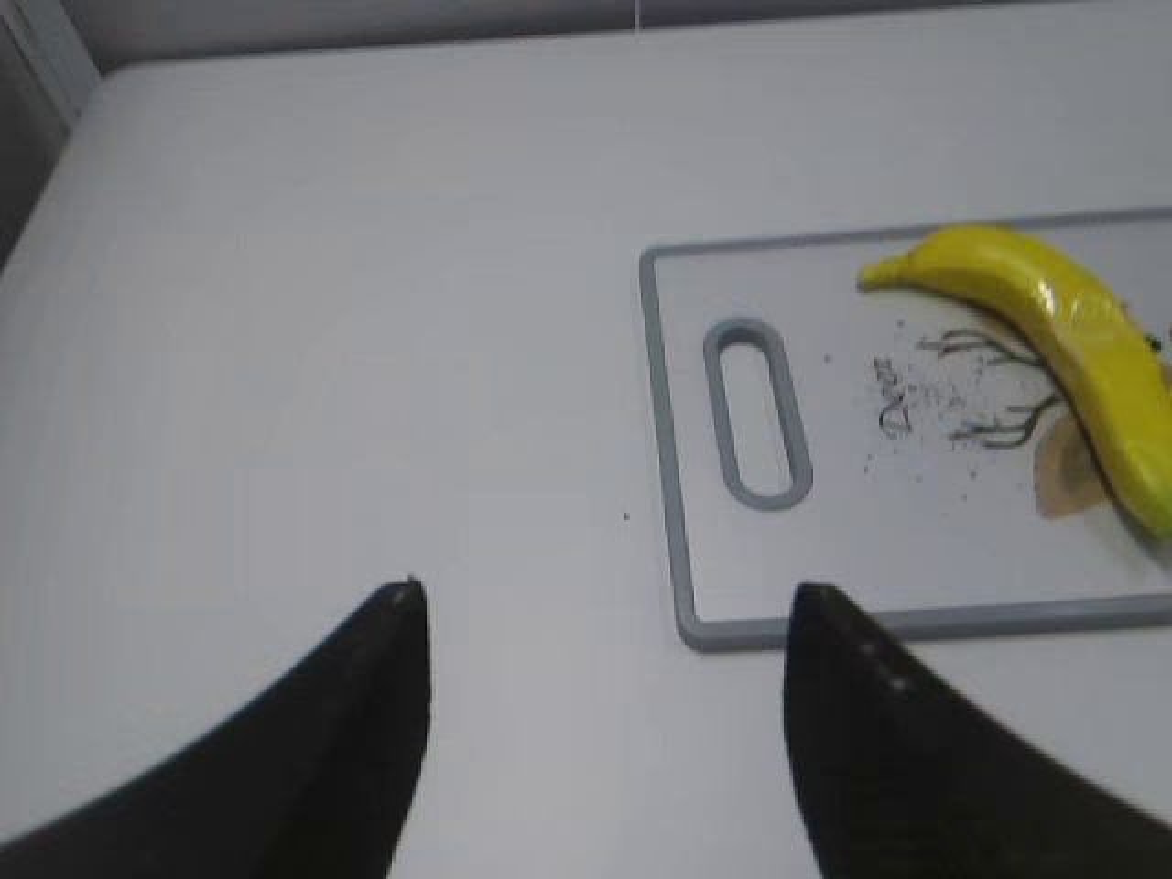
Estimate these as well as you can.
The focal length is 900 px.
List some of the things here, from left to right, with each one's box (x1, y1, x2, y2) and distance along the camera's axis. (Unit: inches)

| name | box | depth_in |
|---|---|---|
| white cutting board | [654, 216, 1172, 621] | 15.5 |
| yellow banana | [859, 225, 1172, 537] | 15.6 |

